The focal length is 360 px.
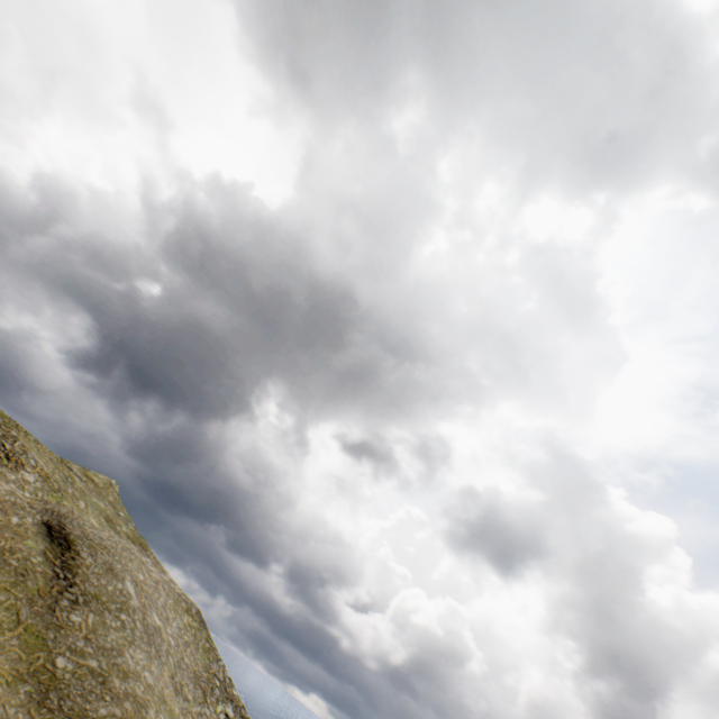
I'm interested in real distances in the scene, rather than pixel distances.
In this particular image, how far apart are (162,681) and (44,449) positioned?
30493 millimetres

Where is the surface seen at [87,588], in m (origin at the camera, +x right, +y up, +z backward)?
(-19.85, -16.65, -26.19)

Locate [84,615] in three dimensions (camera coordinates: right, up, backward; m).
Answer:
(-18.02, -16.76, -23.58)

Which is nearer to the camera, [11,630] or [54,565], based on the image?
[11,630]

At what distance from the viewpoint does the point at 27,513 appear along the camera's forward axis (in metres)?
28.3

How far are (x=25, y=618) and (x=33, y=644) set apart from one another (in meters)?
1.82

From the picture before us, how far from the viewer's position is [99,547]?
102ft

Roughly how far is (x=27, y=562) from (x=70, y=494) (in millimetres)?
17914

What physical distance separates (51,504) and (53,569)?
10.9 meters

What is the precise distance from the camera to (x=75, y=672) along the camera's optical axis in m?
19.5

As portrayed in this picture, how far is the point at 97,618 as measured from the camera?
2433 centimetres

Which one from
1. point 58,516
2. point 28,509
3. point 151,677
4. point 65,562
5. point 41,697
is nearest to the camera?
point 41,697

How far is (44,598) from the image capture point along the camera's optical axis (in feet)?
73.4

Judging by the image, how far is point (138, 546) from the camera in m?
50.4

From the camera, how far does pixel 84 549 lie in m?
29.4

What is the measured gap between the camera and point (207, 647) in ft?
133

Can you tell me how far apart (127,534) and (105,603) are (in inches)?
1102

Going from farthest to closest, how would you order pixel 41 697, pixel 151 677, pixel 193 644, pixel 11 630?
pixel 193 644, pixel 151 677, pixel 11 630, pixel 41 697

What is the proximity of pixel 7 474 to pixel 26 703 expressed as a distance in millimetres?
21816

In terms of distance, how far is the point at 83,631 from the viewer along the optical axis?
2227 centimetres

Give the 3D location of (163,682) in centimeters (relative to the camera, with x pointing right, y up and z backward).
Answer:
(-1477, -2434, -2709)
